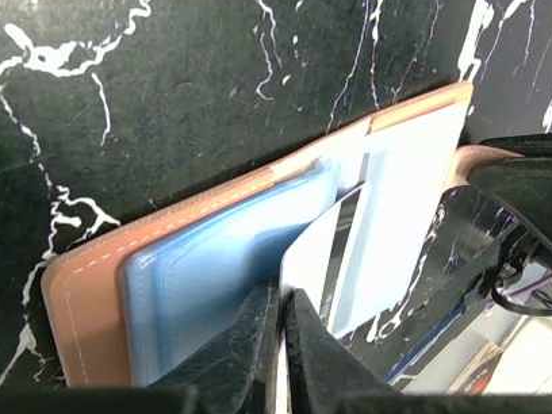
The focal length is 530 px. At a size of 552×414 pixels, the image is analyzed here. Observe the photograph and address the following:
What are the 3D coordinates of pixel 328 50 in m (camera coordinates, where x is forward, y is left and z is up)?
(0.129, -0.013, 0.038)

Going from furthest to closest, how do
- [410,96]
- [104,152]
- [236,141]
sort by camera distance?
1. [410,96]
2. [236,141]
3. [104,152]

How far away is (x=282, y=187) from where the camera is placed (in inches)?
5.32

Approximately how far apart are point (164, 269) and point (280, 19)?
58 millimetres

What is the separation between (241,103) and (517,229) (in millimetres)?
389

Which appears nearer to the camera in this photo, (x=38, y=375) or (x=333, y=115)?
(x=38, y=375)

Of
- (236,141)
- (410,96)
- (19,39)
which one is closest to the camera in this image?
(19,39)

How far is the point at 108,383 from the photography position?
0.405 ft

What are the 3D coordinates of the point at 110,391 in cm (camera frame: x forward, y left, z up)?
(3.4, 1.1, -1.2)

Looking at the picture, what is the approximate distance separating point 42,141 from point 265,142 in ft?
0.183

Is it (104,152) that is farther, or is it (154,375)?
(154,375)

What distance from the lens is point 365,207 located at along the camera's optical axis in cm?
17.6

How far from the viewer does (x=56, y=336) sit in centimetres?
10.6

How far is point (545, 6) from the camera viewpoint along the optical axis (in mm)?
218

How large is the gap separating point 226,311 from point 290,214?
0.101 ft

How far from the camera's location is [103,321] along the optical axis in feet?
0.368

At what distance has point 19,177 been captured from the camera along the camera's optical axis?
0.087m

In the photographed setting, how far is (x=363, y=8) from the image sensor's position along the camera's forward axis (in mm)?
130

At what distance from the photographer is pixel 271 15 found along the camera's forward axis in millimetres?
109

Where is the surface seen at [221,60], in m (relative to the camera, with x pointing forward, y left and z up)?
(0.106, 0.011, 0.029)

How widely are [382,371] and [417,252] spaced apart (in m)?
0.153

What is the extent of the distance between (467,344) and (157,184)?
551mm

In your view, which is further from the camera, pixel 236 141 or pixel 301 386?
pixel 236 141
